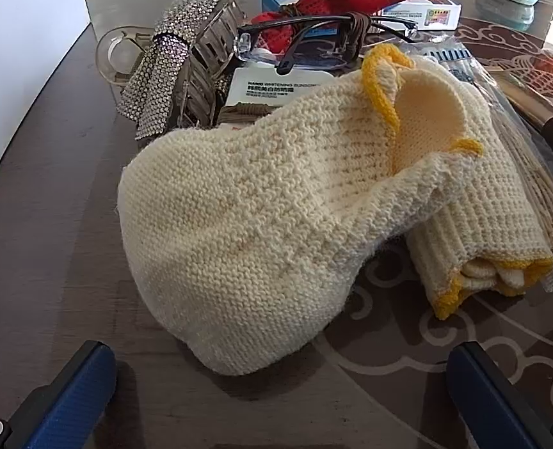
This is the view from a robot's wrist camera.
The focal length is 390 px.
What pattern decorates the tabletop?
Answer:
Pale swirling scrolls
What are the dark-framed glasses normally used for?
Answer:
Helping someone see
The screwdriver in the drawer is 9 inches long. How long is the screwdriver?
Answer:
The screwdriver is 9 inches long.
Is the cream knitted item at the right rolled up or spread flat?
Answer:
It is rolled up into a bundle.
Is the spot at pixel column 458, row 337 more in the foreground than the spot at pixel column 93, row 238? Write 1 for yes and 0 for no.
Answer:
1
